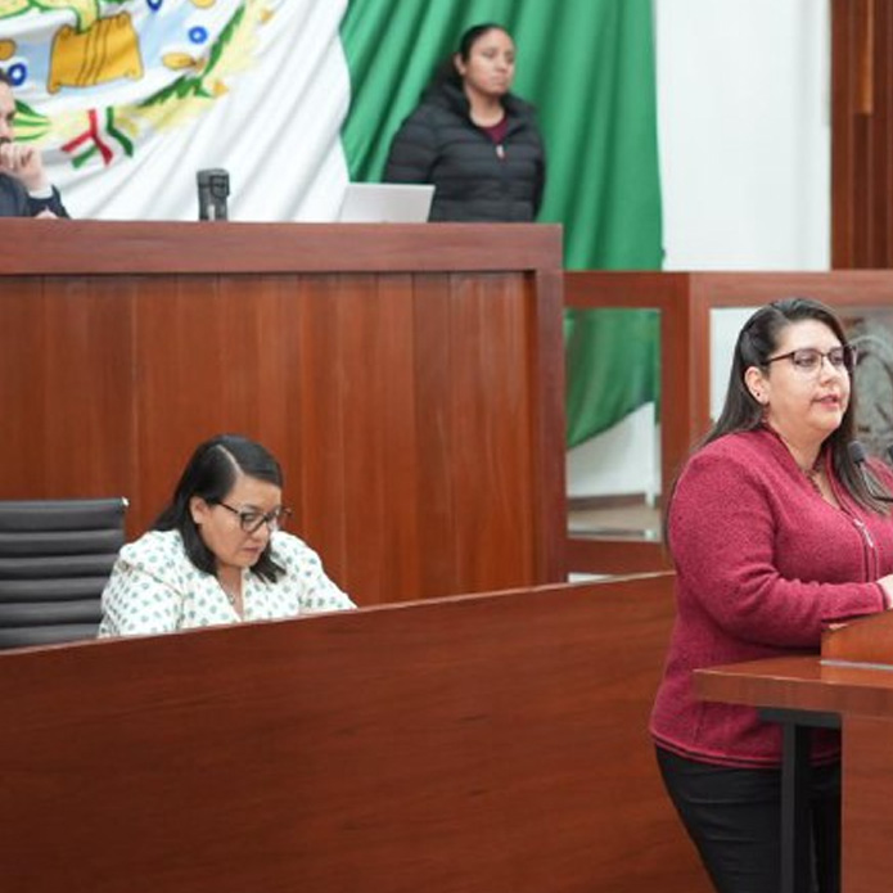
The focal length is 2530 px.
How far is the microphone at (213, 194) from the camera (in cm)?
607.4
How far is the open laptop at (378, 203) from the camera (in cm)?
675.0
